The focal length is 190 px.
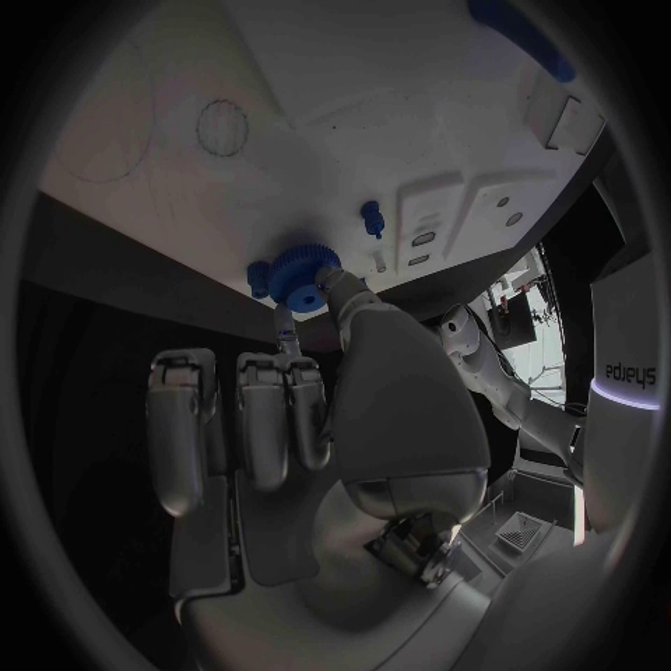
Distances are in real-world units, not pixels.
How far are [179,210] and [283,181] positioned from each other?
6.3 cm

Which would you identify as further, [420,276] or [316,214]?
[420,276]

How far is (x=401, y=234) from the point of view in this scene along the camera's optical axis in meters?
0.146

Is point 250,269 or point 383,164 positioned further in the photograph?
point 250,269

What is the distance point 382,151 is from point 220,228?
0.349ft

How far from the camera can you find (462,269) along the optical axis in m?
0.270

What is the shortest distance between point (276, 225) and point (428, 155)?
10.6 cm

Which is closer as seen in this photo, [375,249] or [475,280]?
[375,249]

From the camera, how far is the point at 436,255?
0.197 m

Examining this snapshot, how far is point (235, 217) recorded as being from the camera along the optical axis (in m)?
0.100

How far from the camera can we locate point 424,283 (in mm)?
297

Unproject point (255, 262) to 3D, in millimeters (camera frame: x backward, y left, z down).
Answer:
(-146, 64, -49)

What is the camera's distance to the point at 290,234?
129 mm

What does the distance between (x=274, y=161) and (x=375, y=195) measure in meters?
0.069

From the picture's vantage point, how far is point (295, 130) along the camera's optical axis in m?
0.066

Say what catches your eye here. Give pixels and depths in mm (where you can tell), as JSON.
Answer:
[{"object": "small blue peg", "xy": [372, 215], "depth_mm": 118}, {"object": "gear", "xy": [295, 273]}]

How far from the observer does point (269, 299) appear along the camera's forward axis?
0.711ft

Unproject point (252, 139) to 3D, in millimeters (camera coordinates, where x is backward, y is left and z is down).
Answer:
(-63, 36, -72)
